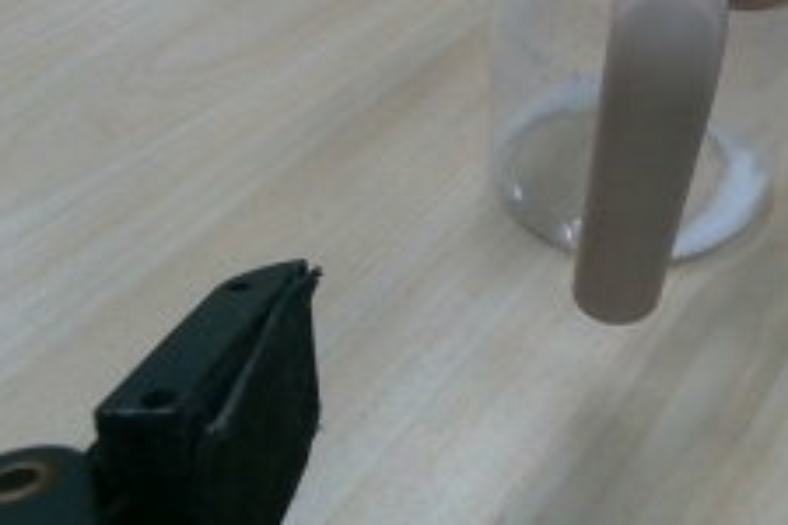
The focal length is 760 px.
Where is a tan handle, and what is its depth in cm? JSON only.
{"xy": [670, 15], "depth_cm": 11.7}
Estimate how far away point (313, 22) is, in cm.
26.6
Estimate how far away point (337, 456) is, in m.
0.162
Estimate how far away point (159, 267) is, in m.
0.193
